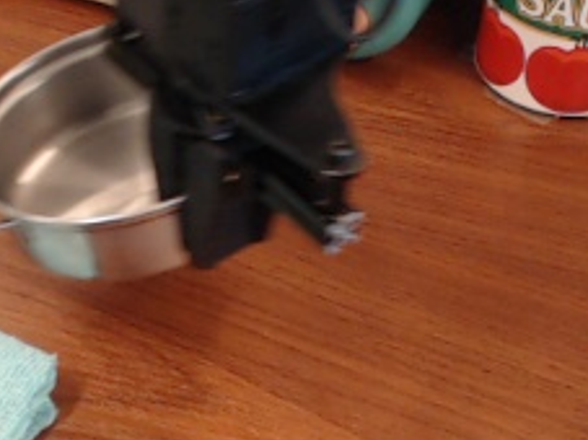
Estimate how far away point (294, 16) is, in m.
0.395
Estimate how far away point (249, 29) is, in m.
0.387
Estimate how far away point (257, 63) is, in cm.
39.8
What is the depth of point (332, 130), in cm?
39.6
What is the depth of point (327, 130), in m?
0.396
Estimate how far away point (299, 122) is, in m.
0.397
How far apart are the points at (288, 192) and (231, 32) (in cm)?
4.6
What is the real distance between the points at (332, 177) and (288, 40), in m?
0.039
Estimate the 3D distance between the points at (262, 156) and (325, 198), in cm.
2.5
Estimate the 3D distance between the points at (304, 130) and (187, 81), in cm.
3.5
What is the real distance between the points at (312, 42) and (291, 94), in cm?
1.5
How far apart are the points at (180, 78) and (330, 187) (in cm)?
5.0
